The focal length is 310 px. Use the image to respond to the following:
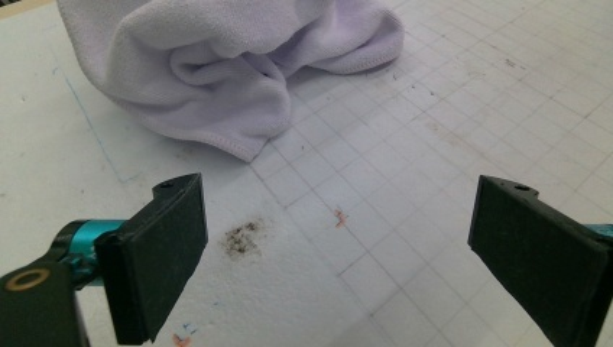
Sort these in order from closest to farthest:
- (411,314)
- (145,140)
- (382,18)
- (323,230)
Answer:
(411,314)
(323,230)
(145,140)
(382,18)

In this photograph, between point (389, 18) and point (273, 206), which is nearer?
point (273, 206)

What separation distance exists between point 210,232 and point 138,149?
0.08 m

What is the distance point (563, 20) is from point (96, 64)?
0.36 meters

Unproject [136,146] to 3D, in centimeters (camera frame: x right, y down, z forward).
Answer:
(-11.3, -1.8, 20.7)

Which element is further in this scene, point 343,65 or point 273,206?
point 343,65

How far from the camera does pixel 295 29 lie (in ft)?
0.61

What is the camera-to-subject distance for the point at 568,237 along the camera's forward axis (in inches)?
2.52

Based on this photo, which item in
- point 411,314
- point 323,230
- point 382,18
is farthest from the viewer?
point 382,18

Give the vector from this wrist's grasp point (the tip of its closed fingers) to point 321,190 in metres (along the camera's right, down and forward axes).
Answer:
(-0.001, 0.002, 0.072)

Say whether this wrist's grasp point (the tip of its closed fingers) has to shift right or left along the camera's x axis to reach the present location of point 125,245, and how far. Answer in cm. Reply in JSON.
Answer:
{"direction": "left", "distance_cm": 4.5}

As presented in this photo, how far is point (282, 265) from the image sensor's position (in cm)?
16.2

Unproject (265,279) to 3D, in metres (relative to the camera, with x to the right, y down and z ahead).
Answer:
(-0.021, 0.053, 0.158)

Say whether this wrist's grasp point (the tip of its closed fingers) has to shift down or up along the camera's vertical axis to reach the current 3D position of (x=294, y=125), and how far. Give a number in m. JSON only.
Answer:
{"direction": "up", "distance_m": 0.040}

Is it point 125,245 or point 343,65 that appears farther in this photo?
point 343,65

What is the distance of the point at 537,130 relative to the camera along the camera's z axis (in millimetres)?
205

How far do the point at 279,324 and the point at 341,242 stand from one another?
5.1 cm

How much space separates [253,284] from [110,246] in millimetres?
106

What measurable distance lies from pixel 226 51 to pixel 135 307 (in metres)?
0.14

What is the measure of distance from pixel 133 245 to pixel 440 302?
140mm

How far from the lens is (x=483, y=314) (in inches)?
5.75

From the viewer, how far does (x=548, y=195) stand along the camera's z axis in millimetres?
179

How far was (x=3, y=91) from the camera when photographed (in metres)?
0.24

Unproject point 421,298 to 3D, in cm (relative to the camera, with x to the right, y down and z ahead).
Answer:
(5.5, 6.0, 15.1)

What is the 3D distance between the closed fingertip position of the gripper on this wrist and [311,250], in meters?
0.06

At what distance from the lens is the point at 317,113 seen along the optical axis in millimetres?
218

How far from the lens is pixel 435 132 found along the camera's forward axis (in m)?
0.21
